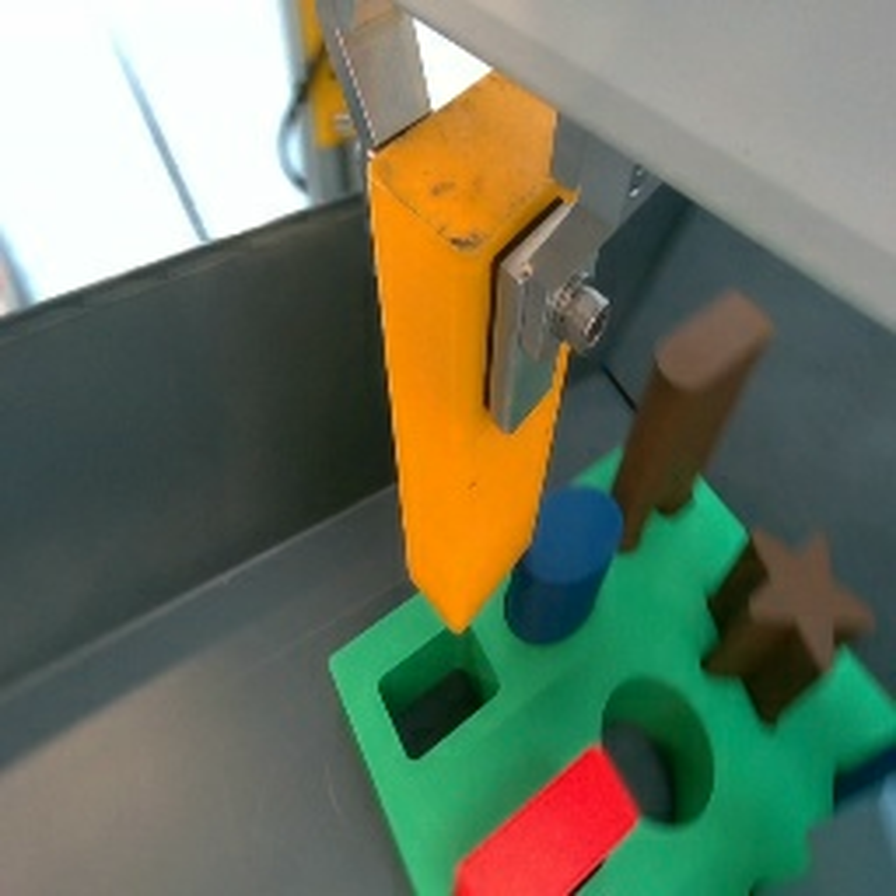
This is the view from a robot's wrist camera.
Which way should the wrist camera pan, right or left, to push the green board at pixel (747, 792) out of the image soonest?
left

Suppose the green board at pixel (747, 792) gets bumped leftward in the photo. Does that move it toward the centre?
yes

